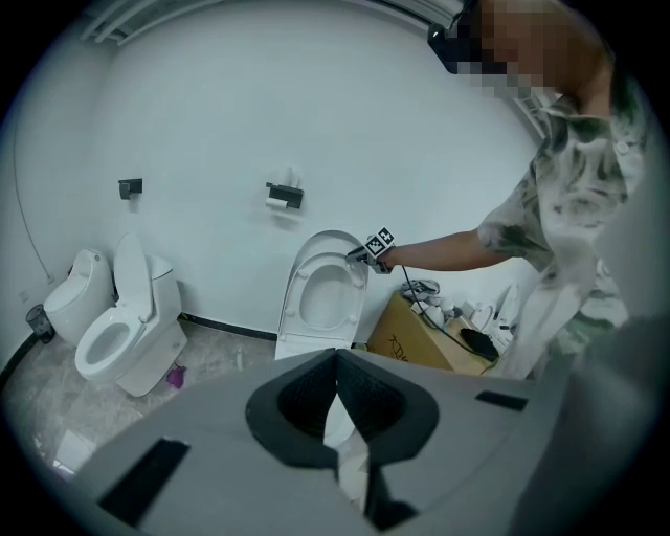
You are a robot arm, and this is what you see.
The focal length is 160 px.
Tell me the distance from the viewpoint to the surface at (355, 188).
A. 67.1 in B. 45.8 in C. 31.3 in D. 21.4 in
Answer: C.
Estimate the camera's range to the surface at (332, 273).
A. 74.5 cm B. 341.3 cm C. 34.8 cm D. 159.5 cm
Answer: A.
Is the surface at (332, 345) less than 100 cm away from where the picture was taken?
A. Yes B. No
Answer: A.
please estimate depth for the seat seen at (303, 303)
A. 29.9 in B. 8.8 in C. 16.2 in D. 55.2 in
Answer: A.
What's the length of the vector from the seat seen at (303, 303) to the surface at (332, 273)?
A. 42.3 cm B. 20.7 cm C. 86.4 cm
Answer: B.
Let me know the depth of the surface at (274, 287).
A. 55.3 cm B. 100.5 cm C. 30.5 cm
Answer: B.
